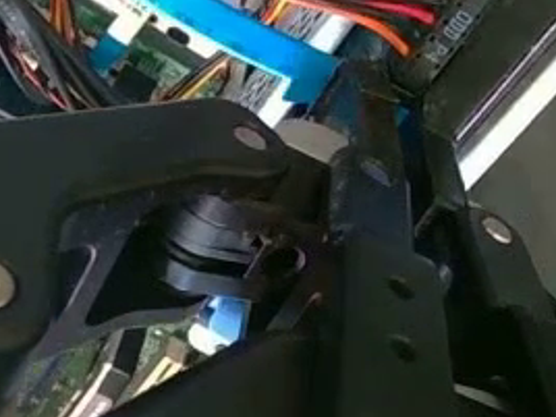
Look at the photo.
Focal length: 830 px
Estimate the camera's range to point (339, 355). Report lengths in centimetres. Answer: 7.8 centimetres
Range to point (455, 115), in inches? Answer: 6.4 inches
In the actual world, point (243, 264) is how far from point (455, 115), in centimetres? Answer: 6.9 centimetres
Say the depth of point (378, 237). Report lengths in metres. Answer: 0.101 metres
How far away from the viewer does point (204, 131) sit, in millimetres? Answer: 109 millimetres
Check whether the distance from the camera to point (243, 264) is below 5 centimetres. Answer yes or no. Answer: no
